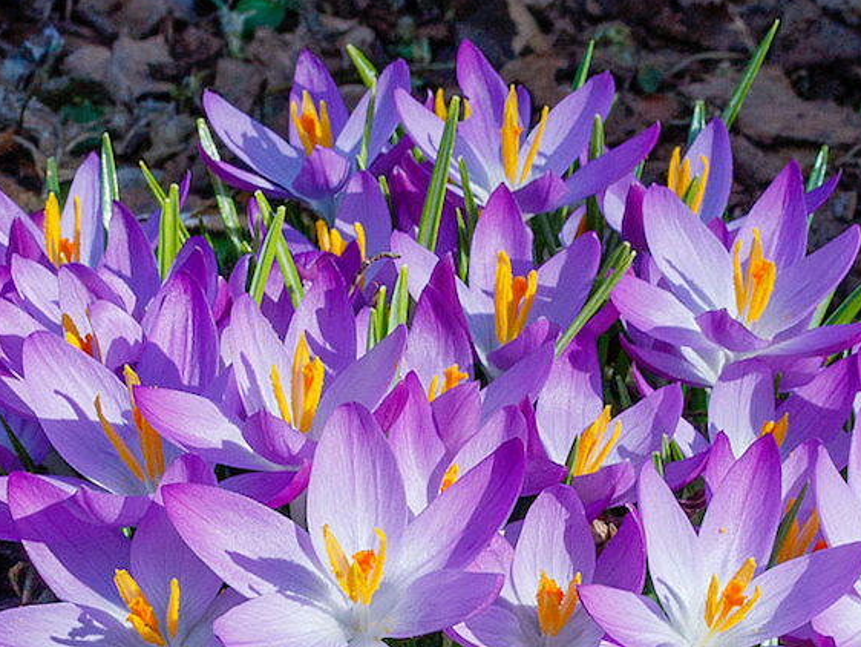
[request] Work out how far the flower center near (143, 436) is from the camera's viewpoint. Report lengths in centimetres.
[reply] 33.5 centimetres
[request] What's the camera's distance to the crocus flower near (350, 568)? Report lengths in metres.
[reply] 0.319 metres
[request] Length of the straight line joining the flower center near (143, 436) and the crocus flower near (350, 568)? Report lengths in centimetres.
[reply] 4.6 centimetres
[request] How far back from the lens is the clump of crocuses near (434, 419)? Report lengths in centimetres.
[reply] 33.3 centimetres
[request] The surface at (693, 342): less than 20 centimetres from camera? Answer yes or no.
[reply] no
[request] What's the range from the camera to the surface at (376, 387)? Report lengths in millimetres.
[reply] 333 millimetres
